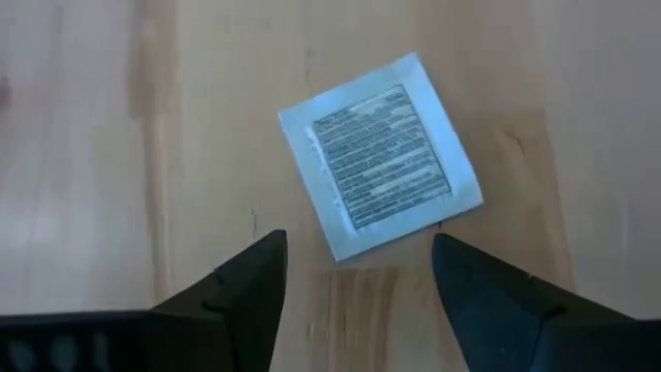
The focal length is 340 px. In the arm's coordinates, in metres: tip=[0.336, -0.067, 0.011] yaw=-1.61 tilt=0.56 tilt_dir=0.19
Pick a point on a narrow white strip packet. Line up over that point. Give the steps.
Narrow white strip packet: pixel (386, 168)
Going straight down, the gripper lands at: (364, 247)
Offset right in the picture ≈ 0.008 m
Offset up in the picture ≈ 0.026 m
Picture right, in the arm's axes = (cos(yaw), sin(yaw)) = (cos(-1.61), sin(-1.61)) = (-0.039, -0.999)
Picture up, in the arm's axes = (-sin(yaw), cos(yaw)) = (0.999, -0.039)
Move = offset right × picture right + offset up × picture up = 0.008 × (-0.039, -0.999) + 0.026 × (0.999, -0.039) = (0.026, -0.009) m
New position = tip + move = (0.336, -0.067) + (0.026, -0.009) = (0.362, -0.076) m
Distance to move = √(0.026² + (-0.009)²) = 0.028 m
Already lined up (within 0.02 m)? 0.028 ≥ 0.02, so no
